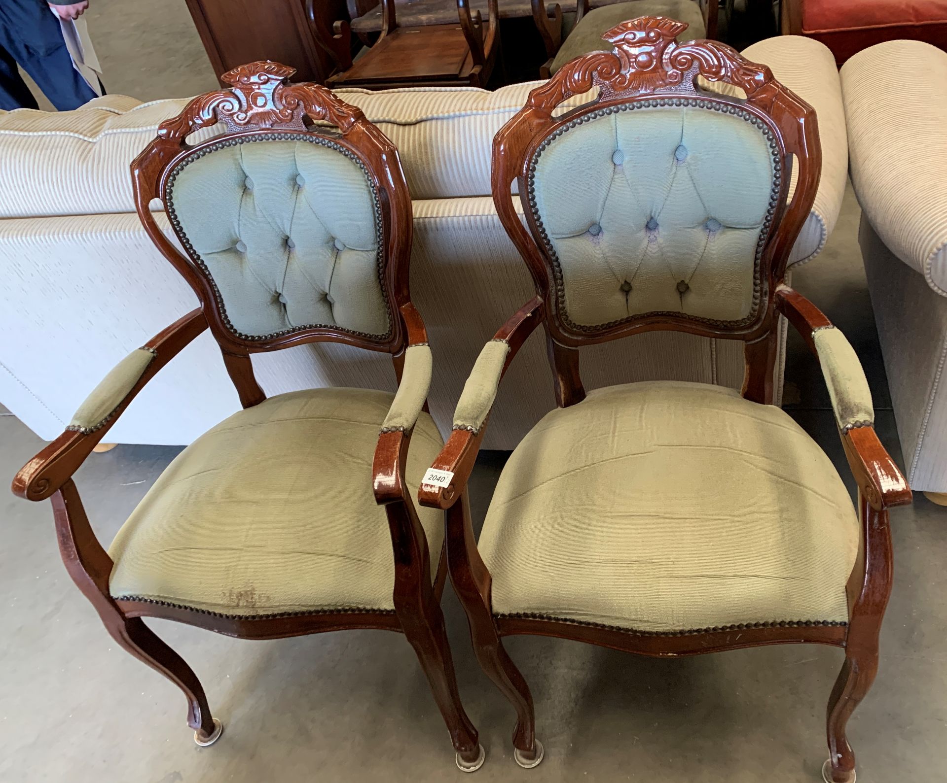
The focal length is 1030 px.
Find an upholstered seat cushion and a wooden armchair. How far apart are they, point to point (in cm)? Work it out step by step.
Upholstered seat cushion: at (670, 514), depth ≈ 139.0 cm
Wooden armchair: at (283, 454), depth ≈ 162.2 cm
Offset in the image plane ≈ 57.1 cm
Depth offset = 162.2 − 139.0 = 23.2 cm
Total distance = √(offset in the image plane² + depth offset²) = √(57.1² + 23.2²) = 61.6 cm
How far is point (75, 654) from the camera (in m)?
1.972
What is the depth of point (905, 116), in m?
1.651
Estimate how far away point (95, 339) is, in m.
2.036
